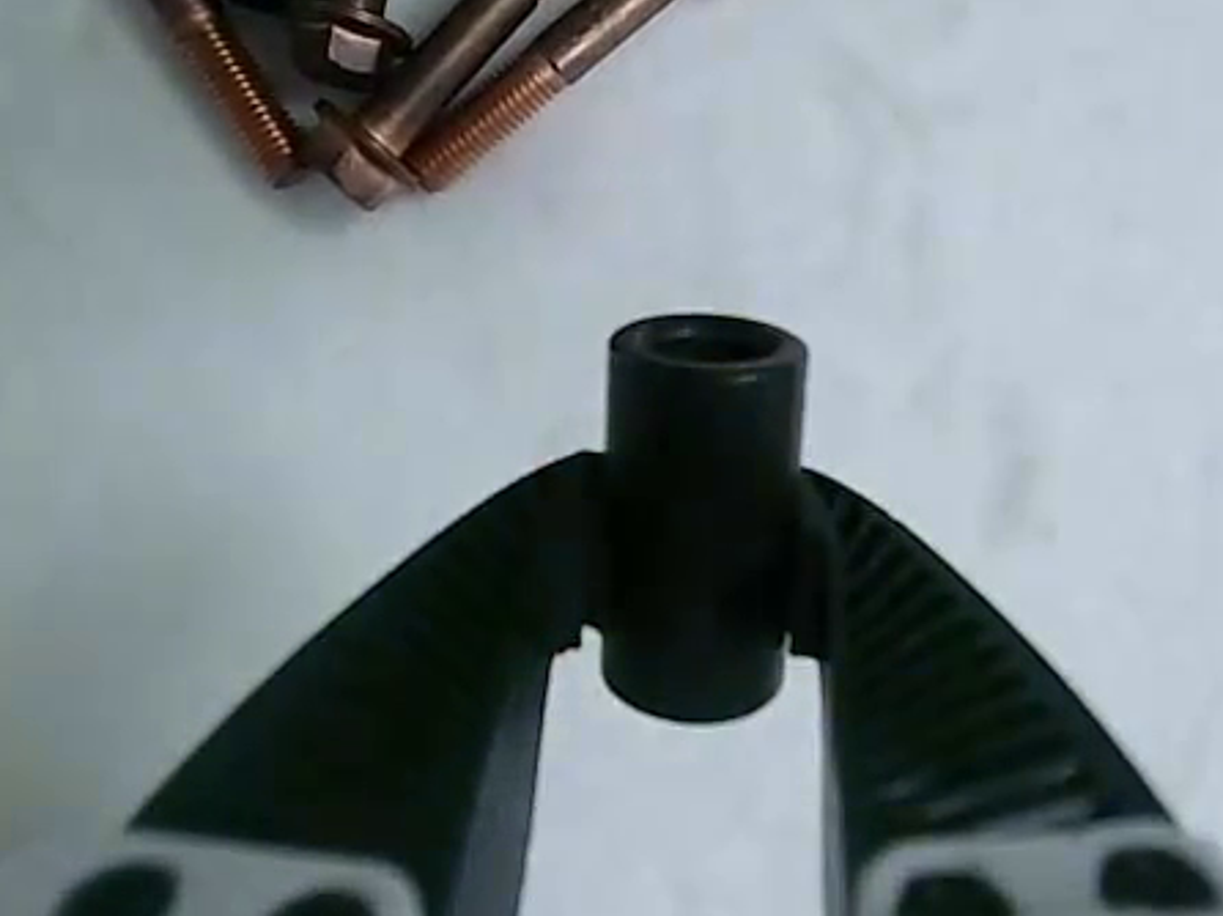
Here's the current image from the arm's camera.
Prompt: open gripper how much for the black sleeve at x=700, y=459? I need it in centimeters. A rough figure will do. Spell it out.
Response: Two centimetres.

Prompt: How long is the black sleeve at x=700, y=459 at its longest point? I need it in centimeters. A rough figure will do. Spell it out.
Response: Four centimetres.

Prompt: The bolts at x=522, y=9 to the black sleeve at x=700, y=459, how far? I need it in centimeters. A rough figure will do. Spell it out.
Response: Eleven centimetres.

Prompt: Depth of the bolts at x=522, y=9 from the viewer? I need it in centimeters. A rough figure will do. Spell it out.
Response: Twenty centimetres.

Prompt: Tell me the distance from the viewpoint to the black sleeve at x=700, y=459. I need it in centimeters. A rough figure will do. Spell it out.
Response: Twelve centimetres.

